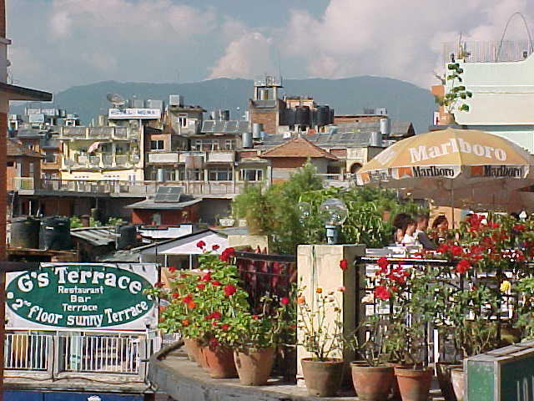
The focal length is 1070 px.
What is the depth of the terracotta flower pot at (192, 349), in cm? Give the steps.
Endpoints: (192, 338), (192, 361)
True size ≈ 22.1 cm
Size in pixels = 361 − 338 = 23 px
Depth = focal length × true size / size in pixels = 1070 × 22.1 / 23 = 1028.1 cm
